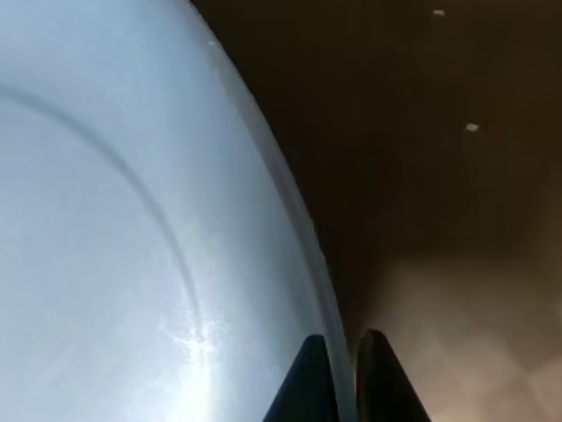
### depth from camera for the spot at pixel [51, 17]
Report lengths in cm.
about 11.8 cm

### Camera-to-spot at pixel [107, 105] range? Report lengths in cm.
about 11.9 cm

### Estimate, in the real 3D scene, the distance from the spot at pixel [51, 17] to the spot at pixel [134, 411]. Report lengths in cm.
about 8.9 cm

### How far back from the lens is the spot at pixel [86, 181]? Report lengths in cm.
about 12.4 cm

### For this image, is the spot at pixel [321, 59] less than 6 cm away from the camera? Write 1 for yes and 0 for no.
0

### Measure the spot at pixel [86, 181] to the spot at pixel [321, 59], straight line. Report lengths in cm.
about 5.8 cm

### What is the distance between the camera and the spot at pixel [441, 210]? Report lengths in cm.
about 11.2 cm

